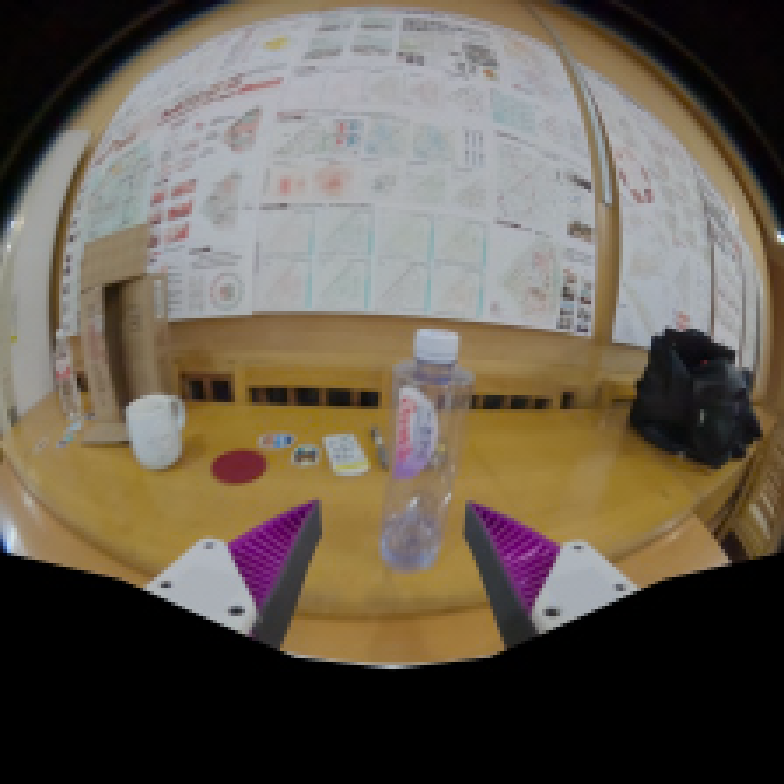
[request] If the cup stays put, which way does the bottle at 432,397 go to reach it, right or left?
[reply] left
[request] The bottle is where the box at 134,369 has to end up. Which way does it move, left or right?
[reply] right
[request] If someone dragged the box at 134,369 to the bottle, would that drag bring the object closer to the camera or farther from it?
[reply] closer
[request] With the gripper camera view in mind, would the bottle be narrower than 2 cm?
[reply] no
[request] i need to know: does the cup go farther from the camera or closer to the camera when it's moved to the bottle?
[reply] closer
